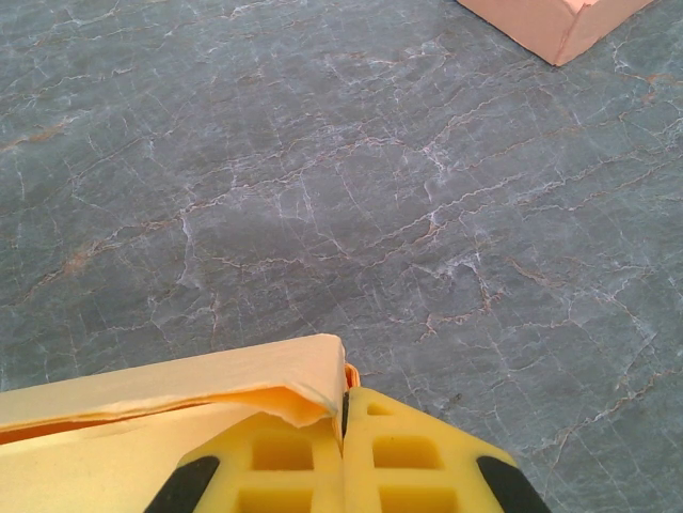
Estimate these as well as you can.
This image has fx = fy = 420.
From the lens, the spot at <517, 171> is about 0.24 meters away.
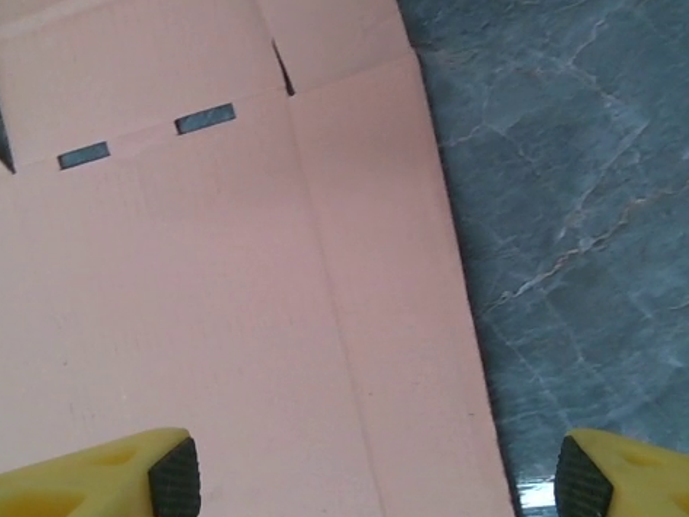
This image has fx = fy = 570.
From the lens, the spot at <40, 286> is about 0.20 meters away.
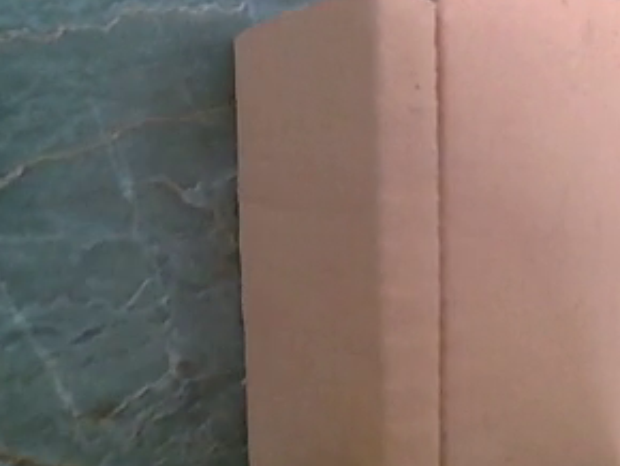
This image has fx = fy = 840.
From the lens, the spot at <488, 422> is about 0.08 meters away.
